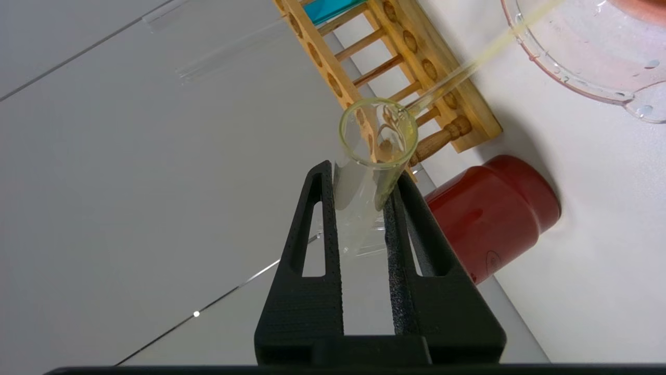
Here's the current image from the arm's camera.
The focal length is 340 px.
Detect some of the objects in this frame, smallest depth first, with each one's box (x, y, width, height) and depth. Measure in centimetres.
clear plastic beaker: [502, 0, 164, 123]; 13.1 cm
red plastic bottle: [426, 155, 134, 129]; 24.3 cm
wooden test tube rack: [273, 0, 229, 164]; 27.0 cm

